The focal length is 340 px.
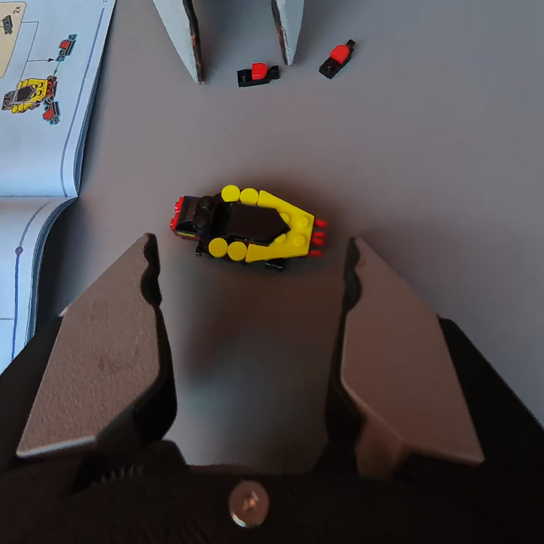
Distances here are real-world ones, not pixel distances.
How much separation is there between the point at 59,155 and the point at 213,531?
0.18 m

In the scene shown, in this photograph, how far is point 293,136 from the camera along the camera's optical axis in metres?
0.17

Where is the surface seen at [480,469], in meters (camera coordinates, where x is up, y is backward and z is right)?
(-0.033, -0.061, 0.035)

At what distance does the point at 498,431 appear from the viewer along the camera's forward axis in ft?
0.22

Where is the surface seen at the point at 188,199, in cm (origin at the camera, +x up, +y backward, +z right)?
(3.2, -14.3, -3.7)

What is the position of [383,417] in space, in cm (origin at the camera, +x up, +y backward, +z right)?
(-2.8, -6.7, 2.1)

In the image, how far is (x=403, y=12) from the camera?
189 millimetres

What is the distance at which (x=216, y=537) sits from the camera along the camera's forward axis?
0.05 meters

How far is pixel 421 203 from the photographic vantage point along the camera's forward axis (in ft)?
0.53

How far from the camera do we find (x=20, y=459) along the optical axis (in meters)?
0.06

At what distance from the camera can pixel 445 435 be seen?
2.57 inches

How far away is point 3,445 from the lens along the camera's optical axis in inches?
2.29

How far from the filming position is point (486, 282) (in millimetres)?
154
